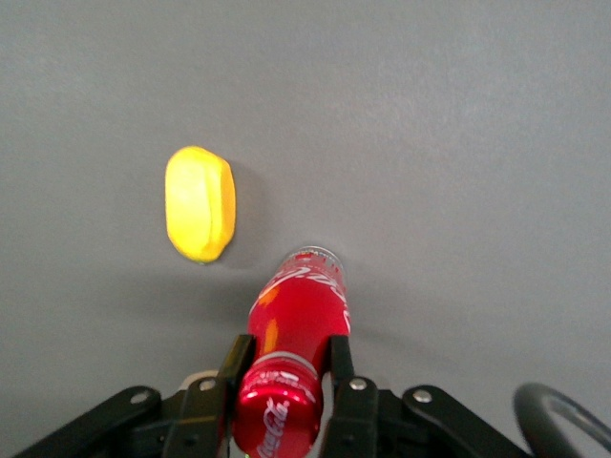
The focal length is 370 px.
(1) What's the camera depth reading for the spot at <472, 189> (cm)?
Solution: 28.2 cm
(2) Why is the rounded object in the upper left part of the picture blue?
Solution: It isn't blue; the rounded object there is yellow.
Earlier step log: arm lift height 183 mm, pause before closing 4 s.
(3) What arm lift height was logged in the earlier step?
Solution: 183 mm
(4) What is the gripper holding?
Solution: A red Coca-Cola container
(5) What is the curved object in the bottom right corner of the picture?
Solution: A black cable
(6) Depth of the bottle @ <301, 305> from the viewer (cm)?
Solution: 15.1 cm
